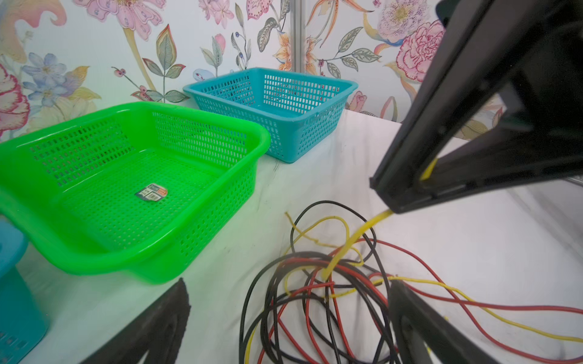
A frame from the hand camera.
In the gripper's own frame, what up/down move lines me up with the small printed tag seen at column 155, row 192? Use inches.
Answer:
down 3.6
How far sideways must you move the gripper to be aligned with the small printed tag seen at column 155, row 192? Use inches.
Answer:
left 9.0
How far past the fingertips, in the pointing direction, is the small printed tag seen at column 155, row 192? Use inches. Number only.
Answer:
9.4
